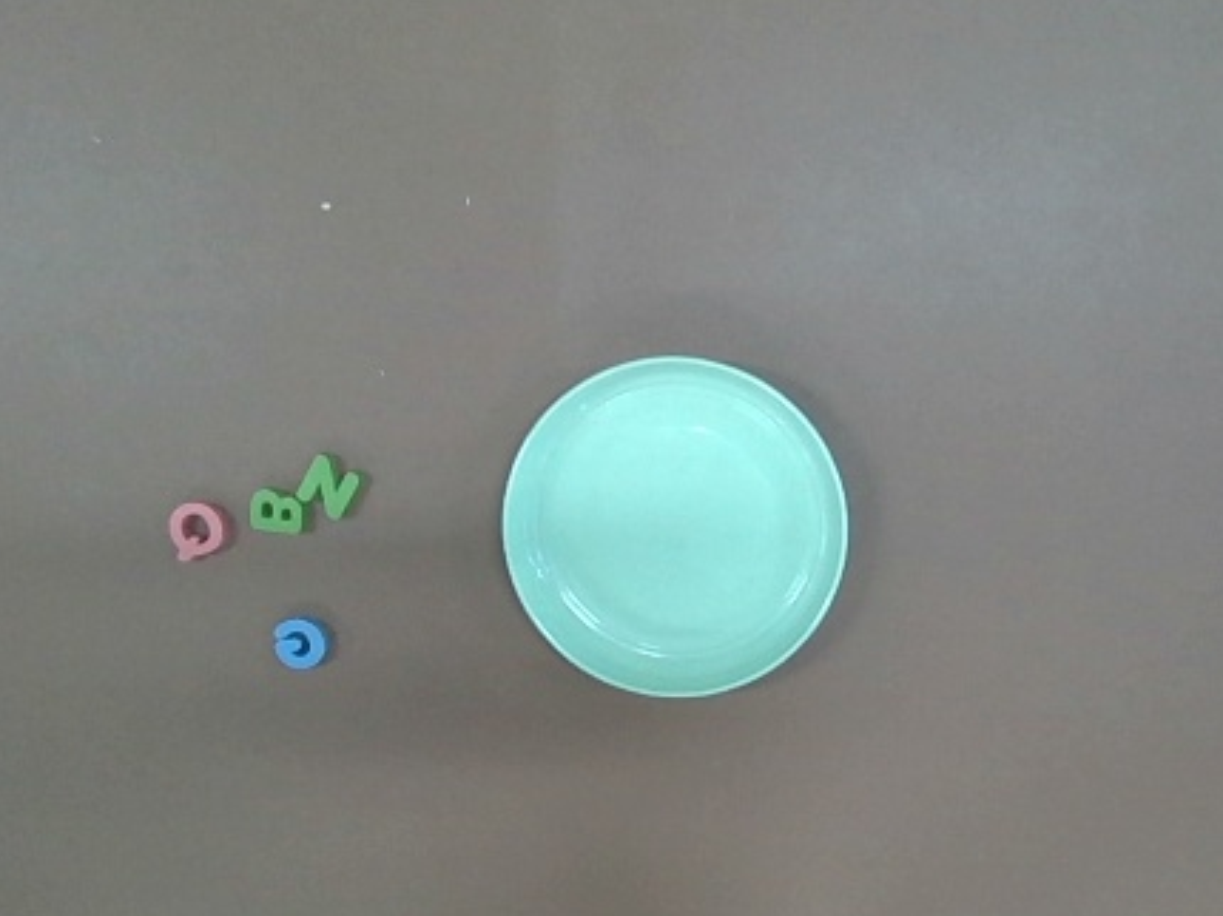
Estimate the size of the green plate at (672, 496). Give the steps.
Actual span: about 19.7 cm
Opposite edges: (504, 526), (846, 526)
Span in the image = 846 - 504 = 342 px
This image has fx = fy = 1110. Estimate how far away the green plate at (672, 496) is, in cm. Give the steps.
Depth = focal length * actual span / span in the image = 1110 * 19.7 / 342 = 63.9 cm
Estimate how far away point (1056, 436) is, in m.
0.644
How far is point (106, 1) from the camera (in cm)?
60.5
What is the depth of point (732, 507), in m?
0.650
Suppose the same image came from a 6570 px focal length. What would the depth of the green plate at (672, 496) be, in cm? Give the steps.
Depth = focal length * actual span / span in the image = 6570 * 19.7 / 342 = 378.4 cm
